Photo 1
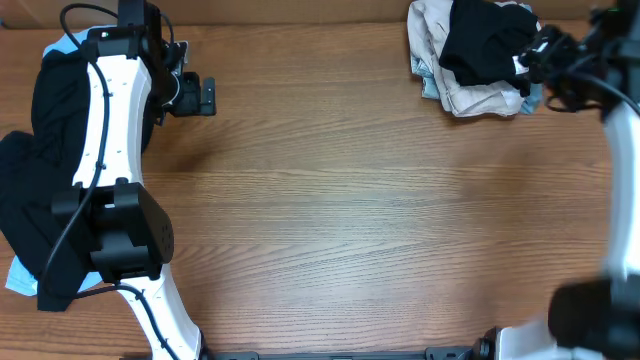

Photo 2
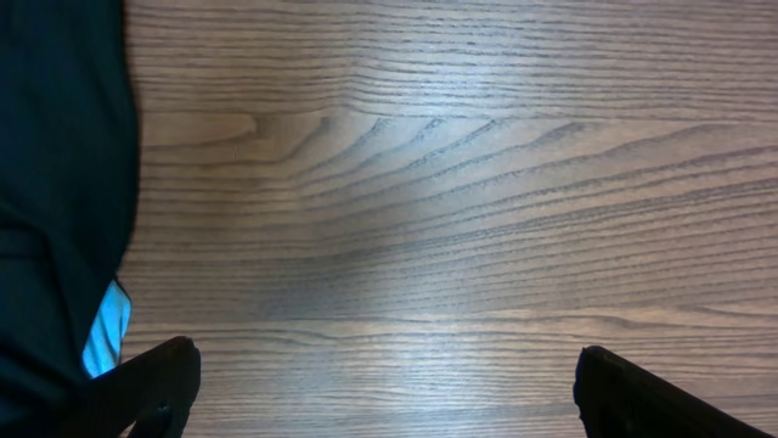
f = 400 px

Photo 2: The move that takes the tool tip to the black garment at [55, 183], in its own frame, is 166 mm left, 3 mm up and 111 mm forward.
